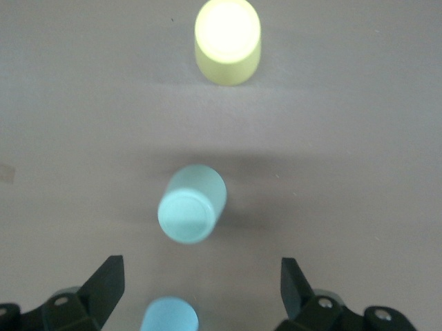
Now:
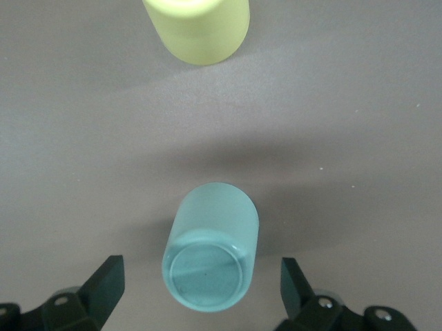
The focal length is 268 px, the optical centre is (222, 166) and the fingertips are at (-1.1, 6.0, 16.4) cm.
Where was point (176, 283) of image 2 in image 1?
[166, 218]
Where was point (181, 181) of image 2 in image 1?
[178, 162]
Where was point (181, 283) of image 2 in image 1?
[169, 219]
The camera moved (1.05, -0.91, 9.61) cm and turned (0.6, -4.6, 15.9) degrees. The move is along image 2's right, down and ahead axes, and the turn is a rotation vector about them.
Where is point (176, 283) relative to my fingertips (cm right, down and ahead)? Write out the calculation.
Same point in image 1: (166, 218)
Lens distortion: small
Corrected for the turn = (166, 218) rotated by (-0.6, 4.6, -15.9) degrees = (204, 231)
Shift in y = 231 - 283 = -52 px
Pixels from centre = 231 - 166 = 65 px
Depth = (focal length · move down - pixels from centre · move ahead) / shift = (268 · (-0.91) - 65 · 9.61) / (-52) = (-243.88 - 624.65) / (-52) = -868.53 / (-52) = 16.7 cm
Right of the camera = (x - centre x) · depth / focal length = (176 - 222) · 16.7 / 268 = -2.9 cm
Down from the camera = (y - centre y) · depth / focal length = (283 - 166) · 16.7 / 268 = 7.3 cm
Offset = (right, down, depth) - fingertips = (-2.9, 7.3, 16.7) - (-1.1, 6.0, 16.4) = (-1.8, 1.3, 0.3) cm
Is that point where the fingertips would close? maybe
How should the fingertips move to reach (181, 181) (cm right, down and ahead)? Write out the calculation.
Same point in image 1: (178, 162)
Lens distortion: small
Corrected for the turn = (178, 162) rotated by (-0.6, 4.6, -15.9) degrees = (201, 174)
Shift in x = 201 - 181 = 20 px
Pixels from centre = 201 - 222 = -21 px
Depth = (focal length · move right - pixels from centre · move ahead) / shift = (268 · 1.05 - (-21) · 9.61) / 20 = (281.4 - (-201.81)) / 20 = 483.21 / 20 = 24.2 cm
Right of the camera = (x - centre x) · depth / focal length = (181 - 222) · 24.2 / 268 = -3.7 cm
Down from the camera = (y - centre y) · depth / focal length = (181 - 166) · 24.2 / 268 = 1.4 cm
Offset = (right, down, depth) - fingertips = (-3.7, 1.4, 24.2) - (-1.1, 6.0, 16.4) = (-2.6, -4.6, 7.8) cm
Is that point where the fingertips would close? no
